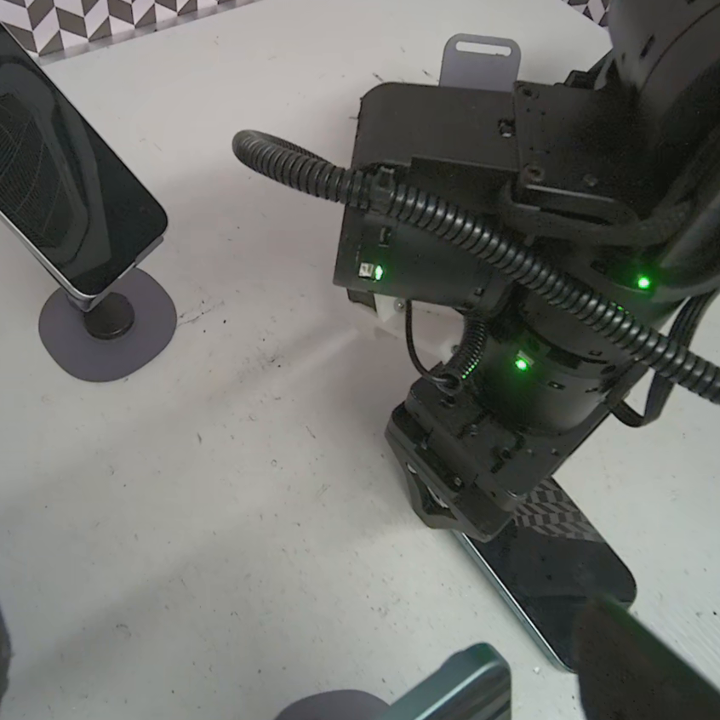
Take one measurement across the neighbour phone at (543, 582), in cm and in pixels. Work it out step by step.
Actual size ≈ 6.7 cm
Endpoints: (512, 607), (601, 537)
Apparent size = sqrt((601 - 512)^2 + (607 - 537)^2) = 113 px
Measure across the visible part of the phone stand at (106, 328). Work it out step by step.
Actual size ≈ 8.7 cm
Endpoints: (44, 346), (176, 309)
Apparent size = sqrt((176 - 44)^2 + (346 - 309)^2) = 137 px
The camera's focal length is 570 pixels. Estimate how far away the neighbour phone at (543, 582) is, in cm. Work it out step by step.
Distance = focal length * actual size / apparent size = 570 * 6.7 / 113 = 33.8 cm
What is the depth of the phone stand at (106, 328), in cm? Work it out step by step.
Distance = focal length * actual size / apparent size = 570 * 8.7 / 137 = 36.2 cm
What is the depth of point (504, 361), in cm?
23.6
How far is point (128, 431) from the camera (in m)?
0.341
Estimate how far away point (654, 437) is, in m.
0.382
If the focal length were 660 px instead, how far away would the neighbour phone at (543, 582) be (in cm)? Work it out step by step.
Distance = focal length * actual size / apparent size = 660 * 6.7 / 113 = 39.1 cm
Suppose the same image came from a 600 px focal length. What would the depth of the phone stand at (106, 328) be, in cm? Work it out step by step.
Distance = focal length * actual size / apparent size = 600 * 8.7 / 137 = 38.1 cm
